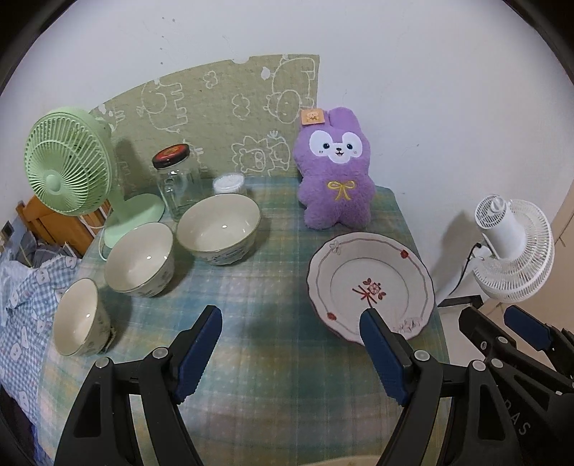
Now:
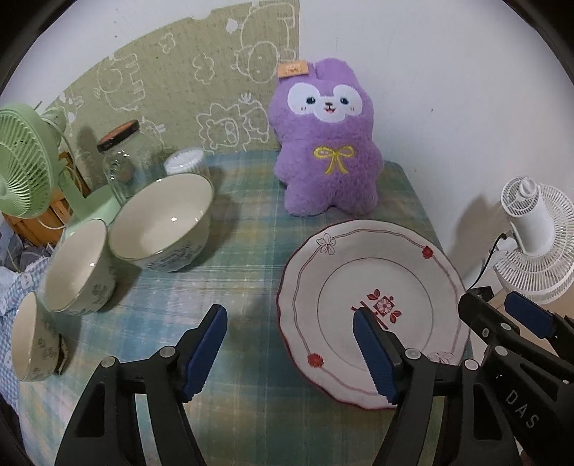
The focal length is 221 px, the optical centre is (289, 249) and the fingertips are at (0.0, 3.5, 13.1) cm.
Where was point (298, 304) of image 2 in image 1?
[319, 284]
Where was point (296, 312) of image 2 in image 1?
[318, 288]
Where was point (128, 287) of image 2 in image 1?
[182, 277]
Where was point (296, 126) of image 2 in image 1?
[315, 165]
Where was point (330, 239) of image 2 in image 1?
[338, 244]
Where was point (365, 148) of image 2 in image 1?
[363, 181]
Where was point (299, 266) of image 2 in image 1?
[319, 261]
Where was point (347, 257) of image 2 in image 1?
[349, 257]
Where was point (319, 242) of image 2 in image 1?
[331, 246]
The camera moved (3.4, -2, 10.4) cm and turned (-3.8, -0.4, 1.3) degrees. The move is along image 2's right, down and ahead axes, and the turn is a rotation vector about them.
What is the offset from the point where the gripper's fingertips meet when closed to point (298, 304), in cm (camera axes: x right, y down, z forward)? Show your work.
Match in image 1: (319, 284)
Lens distortion: small
Corrected for the turn = (319, 284) rotated by (3.8, 0.4, -1.3) degrees = (321, 268)
Disparity in y = 268 − 304 = -36 px
Pixels from centre = 268 − 249 = 19 px
Depth = (focal length × move down − pixels from centre × move ahead) / disparity = (221 × (-2) − 19 × 10.4) / (-36) = (-442 − 197.6) / (-36) = -639.6 / (-36) = 17.8 cm
Right of the camera = (x − centre x) × depth / focal length = (298 − 289) × 17.8 / 221 = 0.7 cm
Down from the camera = (y − centre y) × depth / focal length = (304 − 249) × 17.8 / 221 = 4.4 cm
From the fingertips = (right, down, depth) − fingertips = (0.7, 4.4, 17.8) − (0.0, 3.5, 13.1) = (0.7, 0.9, 4.7) cm
Between the fingers? no
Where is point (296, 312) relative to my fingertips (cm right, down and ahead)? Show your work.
Match in image 1: (318, 288)
Lens distortion: small
Corrected for the turn = (318, 288) rotated by (3.8, 0.4, -1.3) degrees = (320, 272)
Disparity in y = 272 − 312 = -40 px
Pixels from centre = 272 − 249 = 23 px
Depth = (focal length × move down − pixels from centre × move ahead) / disparity = (221 × (-2) − 23 × 10.4) / (-40) = (-442 − 239.2) / (-40) = -681.2 / (-40) = 17.0 cm
Right of the camera = (x − centre x) × depth / focal length = (296 − 289) × 17.0 / 221 = 0.5 cm
Down from the camera = (y − centre y) × depth / focal length = (312 − 249) × 17.0 / 221 = 4.8 cm
From the fingertips = (right, down, depth) − fingertips = (0.5, 4.8, 17.0) − (0.0, 3.5, 13.1) = (0.5, 1.3, 3.9) cm
Between the fingers? no
